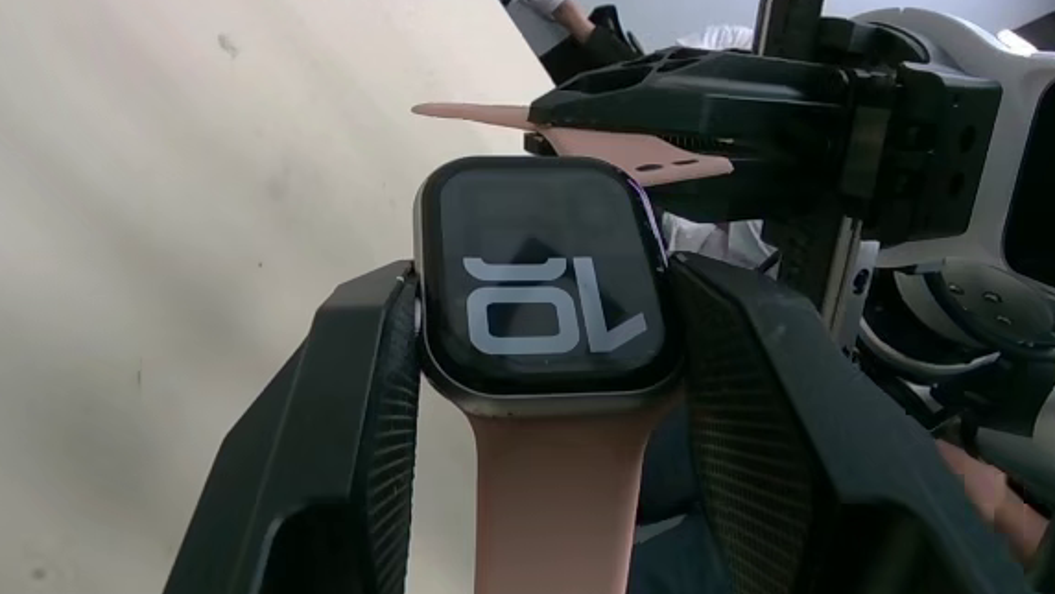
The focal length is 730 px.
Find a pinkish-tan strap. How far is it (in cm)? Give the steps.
Pixel: (559, 476)
Opposite edges: (476, 528), (633, 528)
Size in pixels = 633 - 476 = 157 px
Real size ≈ 2.1 cm
Distance = focal length × real size / size in pixels = 730 × 2.1 / 157 = 9.8 cm
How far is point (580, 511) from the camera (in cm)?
9.6
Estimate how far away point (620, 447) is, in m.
0.094
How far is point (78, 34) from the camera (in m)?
0.204
